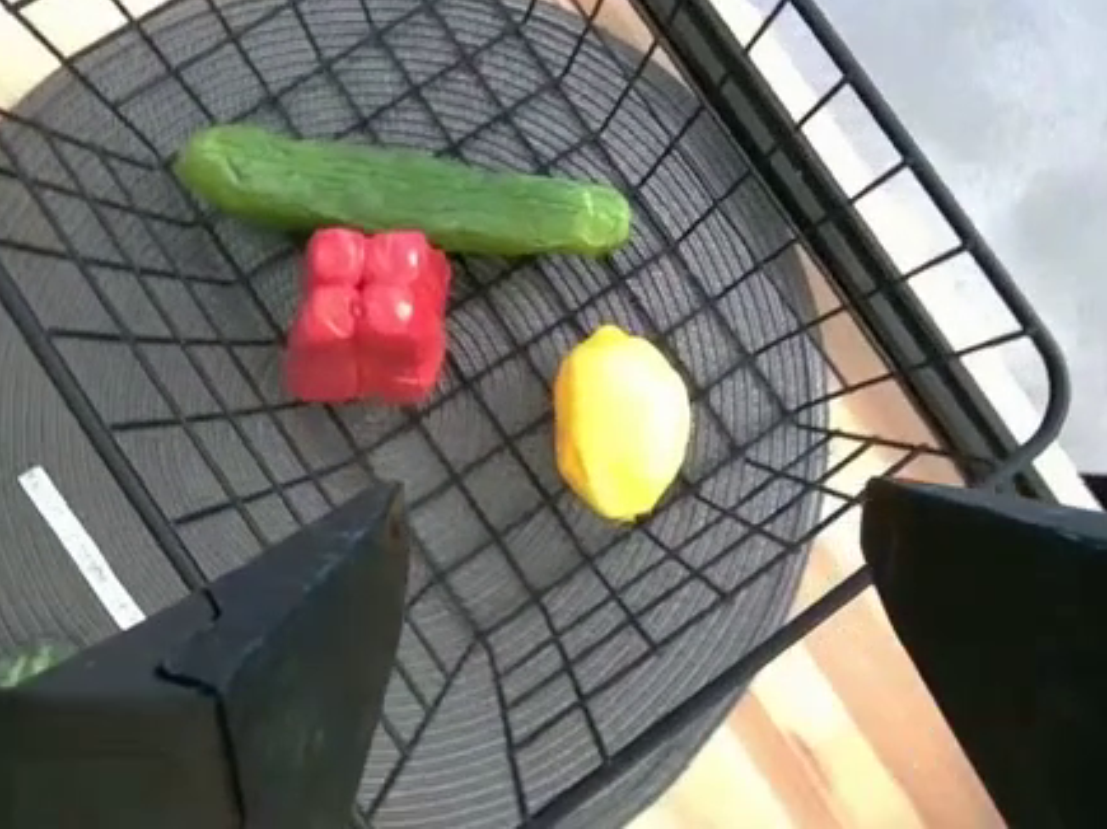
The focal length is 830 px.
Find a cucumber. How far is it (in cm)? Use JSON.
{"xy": [296, 184], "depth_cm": 30.0}
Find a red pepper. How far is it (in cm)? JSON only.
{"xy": [370, 324], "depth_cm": 26.8}
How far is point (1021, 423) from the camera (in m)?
0.35
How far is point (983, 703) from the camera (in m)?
0.08
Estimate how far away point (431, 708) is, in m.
0.32
